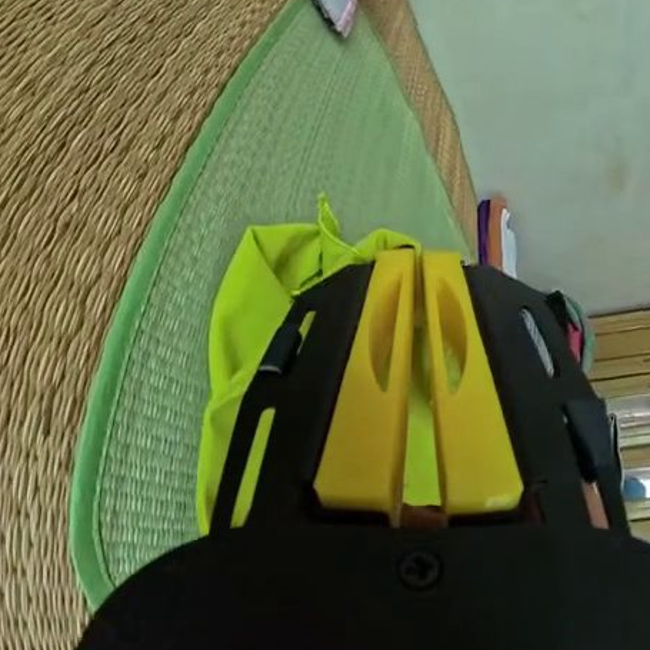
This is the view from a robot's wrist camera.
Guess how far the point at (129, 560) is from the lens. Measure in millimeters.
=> 227
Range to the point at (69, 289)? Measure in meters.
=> 0.227
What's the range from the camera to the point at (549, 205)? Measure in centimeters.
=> 157.3
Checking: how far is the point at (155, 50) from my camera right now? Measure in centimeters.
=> 27.3
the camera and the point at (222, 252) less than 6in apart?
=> no
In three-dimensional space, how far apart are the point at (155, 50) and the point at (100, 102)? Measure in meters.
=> 0.079
